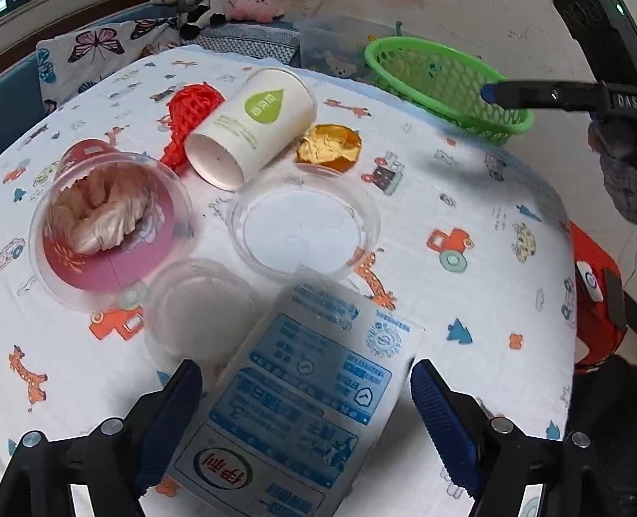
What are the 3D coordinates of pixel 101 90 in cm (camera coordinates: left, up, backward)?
(32.8, 27.0, -34.1)

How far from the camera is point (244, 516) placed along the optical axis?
0.077 metres

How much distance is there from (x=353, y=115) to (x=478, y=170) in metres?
0.141

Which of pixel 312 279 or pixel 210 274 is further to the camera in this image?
pixel 210 274

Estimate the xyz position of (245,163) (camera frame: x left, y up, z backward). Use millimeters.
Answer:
(46, 61, -189)

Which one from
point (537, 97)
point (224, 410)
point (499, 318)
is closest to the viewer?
point (224, 410)

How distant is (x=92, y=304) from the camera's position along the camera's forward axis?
153mm

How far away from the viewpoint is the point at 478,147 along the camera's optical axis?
12.13 inches

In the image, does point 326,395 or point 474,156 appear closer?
point 326,395

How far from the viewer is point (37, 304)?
14.8cm

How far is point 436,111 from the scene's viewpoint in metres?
0.323

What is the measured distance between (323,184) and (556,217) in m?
0.258

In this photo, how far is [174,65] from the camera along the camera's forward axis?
0.383m

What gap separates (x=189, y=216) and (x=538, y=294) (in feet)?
0.862

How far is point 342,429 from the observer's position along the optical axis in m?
0.100

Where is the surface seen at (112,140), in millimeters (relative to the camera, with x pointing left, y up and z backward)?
(211, 128, -255)

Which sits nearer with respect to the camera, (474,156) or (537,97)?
(537,97)

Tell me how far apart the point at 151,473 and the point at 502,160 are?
1.286 ft

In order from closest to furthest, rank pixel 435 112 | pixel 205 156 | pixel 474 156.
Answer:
pixel 205 156 → pixel 474 156 → pixel 435 112

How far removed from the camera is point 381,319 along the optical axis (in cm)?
12.6

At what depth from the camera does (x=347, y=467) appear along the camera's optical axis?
0.304 ft

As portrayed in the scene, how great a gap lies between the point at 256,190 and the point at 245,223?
0.108 feet

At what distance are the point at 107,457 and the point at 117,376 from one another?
0.104m
